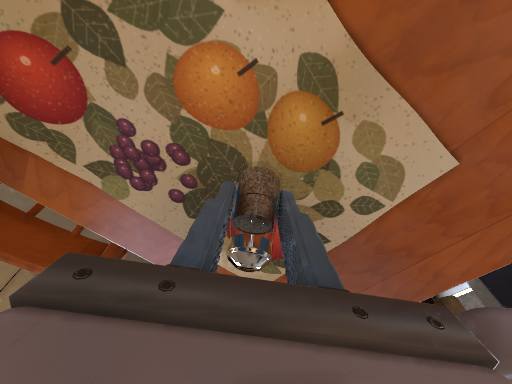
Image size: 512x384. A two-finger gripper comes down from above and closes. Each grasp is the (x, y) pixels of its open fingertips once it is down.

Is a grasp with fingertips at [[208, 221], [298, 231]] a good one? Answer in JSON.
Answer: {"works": true}

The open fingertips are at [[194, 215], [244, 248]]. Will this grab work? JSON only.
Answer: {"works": false, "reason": "slips"}

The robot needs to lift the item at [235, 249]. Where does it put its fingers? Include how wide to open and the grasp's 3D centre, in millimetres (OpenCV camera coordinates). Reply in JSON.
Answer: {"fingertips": [[222, 207], [280, 255]], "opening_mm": 65, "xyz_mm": [-2, 32, 183]}

